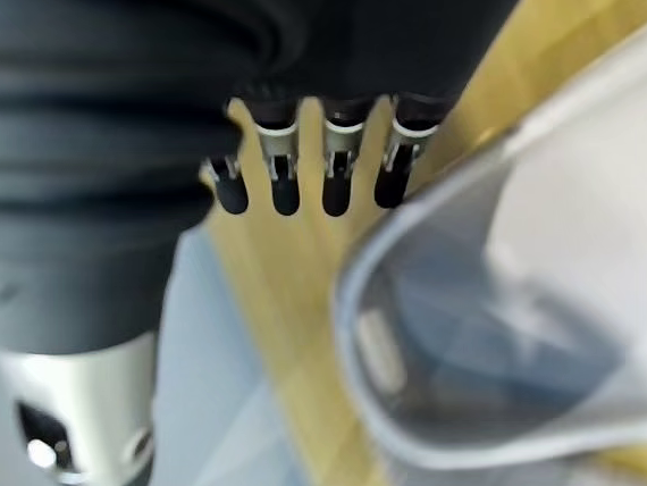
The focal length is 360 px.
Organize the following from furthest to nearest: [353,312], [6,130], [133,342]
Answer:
[353,312] > [133,342] > [6,130]

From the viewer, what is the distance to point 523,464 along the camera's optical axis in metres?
0.180

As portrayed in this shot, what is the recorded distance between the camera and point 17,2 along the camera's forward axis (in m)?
0.039

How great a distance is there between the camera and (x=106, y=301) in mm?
61

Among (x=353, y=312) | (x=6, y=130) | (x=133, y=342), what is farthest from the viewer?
(x=353, y=312)

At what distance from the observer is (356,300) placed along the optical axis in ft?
0.478

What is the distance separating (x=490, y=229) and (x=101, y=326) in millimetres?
169

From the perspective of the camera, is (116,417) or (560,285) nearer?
(116,417)

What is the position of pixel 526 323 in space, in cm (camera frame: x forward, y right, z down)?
(17.4, 9.9, 3.9)

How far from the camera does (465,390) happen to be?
0.185m

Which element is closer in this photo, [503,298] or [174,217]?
[174,217]

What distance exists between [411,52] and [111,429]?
0.094 metres

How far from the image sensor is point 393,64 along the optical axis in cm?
7.2

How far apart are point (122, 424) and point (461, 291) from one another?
0.163m

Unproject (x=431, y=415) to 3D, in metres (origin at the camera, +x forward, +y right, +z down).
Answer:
(0.179, 0.056, 0.088)

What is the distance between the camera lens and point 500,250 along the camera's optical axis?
0.178m

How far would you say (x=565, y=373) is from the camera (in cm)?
16.4

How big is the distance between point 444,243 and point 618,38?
0.378ft

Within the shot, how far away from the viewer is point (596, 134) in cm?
15.5

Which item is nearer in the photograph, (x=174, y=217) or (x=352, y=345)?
(x=174, y=217)

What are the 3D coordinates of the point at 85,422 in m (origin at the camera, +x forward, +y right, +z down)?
(0.067, -0.047, 0.035)

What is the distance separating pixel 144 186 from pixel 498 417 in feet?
0.639

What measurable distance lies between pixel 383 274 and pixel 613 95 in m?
0.119
